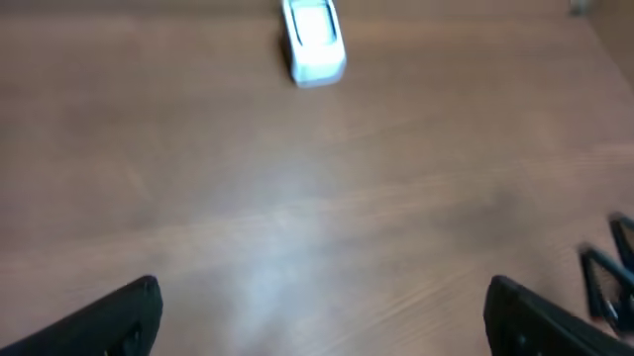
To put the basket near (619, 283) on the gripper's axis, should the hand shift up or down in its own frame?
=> It's down.
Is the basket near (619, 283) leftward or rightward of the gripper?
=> Right, no doubt.
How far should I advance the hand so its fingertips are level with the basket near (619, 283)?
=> About 18.0cm.
